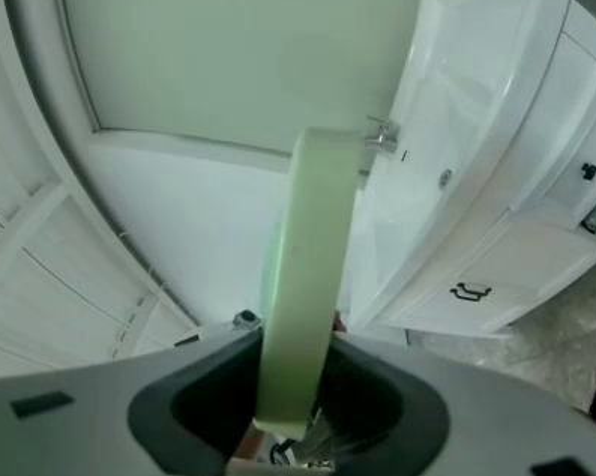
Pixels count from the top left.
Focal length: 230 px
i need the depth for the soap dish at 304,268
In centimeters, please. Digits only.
8.5
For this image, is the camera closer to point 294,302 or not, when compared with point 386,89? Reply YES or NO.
YES.
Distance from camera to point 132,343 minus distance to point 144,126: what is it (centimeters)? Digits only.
122.1
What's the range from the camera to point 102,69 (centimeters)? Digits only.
79.7
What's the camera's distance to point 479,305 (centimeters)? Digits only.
62.2
